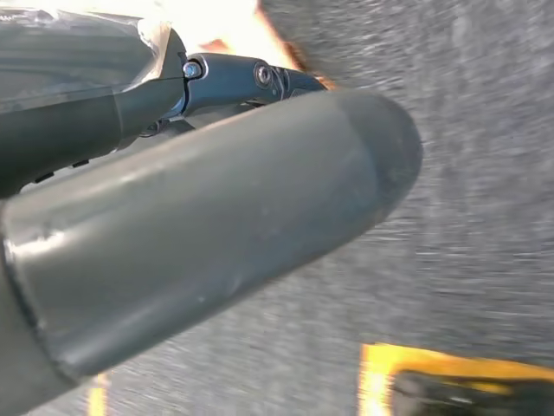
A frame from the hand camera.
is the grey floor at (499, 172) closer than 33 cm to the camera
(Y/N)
N
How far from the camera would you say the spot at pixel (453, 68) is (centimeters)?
I'd estimate 65.1 cm.
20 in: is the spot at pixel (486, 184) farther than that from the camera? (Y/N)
Y
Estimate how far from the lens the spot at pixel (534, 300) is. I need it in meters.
About 0.568 m.
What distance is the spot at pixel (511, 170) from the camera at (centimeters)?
Looks like 60.1 cm.
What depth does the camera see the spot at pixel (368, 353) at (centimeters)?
It's 65.5 cm away.
